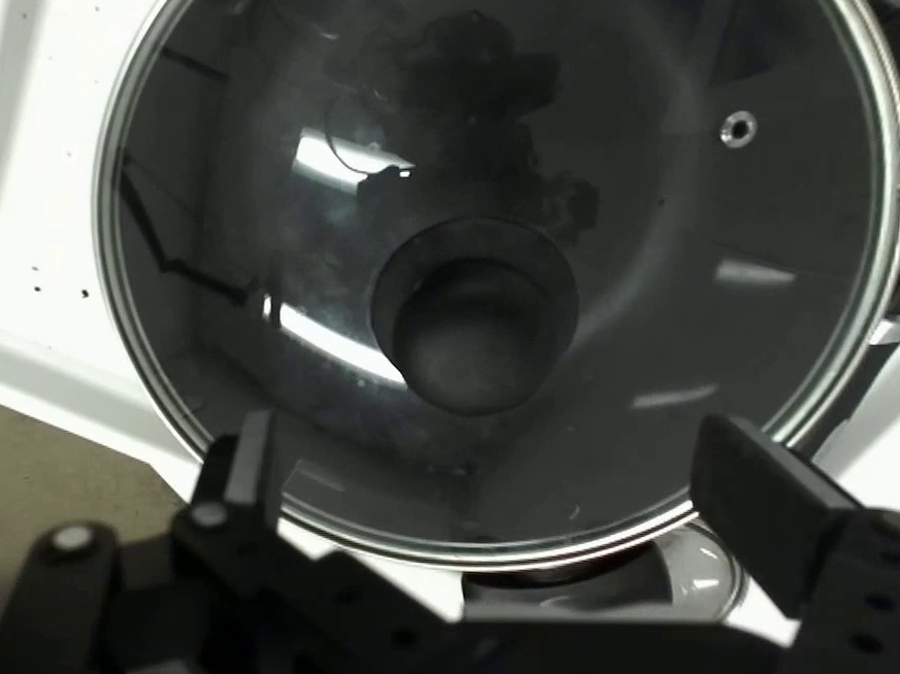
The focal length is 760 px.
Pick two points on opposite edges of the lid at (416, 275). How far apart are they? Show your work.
Actual span ≈ 25.1 cm
Edge pixels: (104, 275), (891, 275)
Span in pixels = 891 − 104 = 787 px
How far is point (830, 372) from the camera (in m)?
0.247
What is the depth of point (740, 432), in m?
0.146
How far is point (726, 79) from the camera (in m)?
0.274
